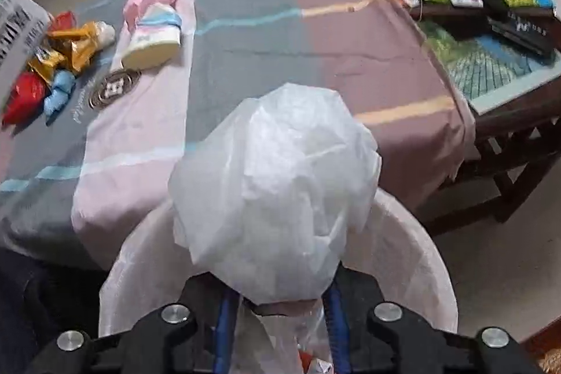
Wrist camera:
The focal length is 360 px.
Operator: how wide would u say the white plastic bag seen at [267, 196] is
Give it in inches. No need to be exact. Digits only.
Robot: 2
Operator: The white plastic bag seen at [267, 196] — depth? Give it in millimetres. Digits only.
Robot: 81
